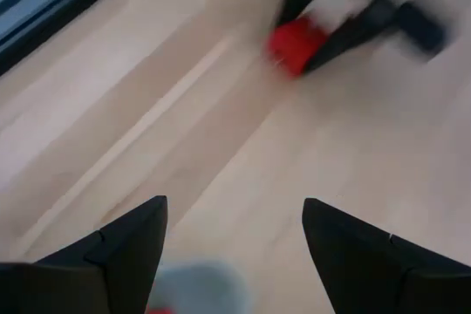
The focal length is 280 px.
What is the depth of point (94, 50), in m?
0.300
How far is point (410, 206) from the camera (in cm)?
24.9
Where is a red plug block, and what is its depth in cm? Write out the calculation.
Location: (298, 37)
Endpoints: (279, 61), (313, 22)
Size in the image = sqrt((313 - 279)^2 + (61 - 22)^2) = 52 px
Actual size ≈ 5.0 cm
Depth = focal length * actual size / size in the image = 280 * 5.0 / 52 = 26.9 cm
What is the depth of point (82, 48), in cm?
30.1
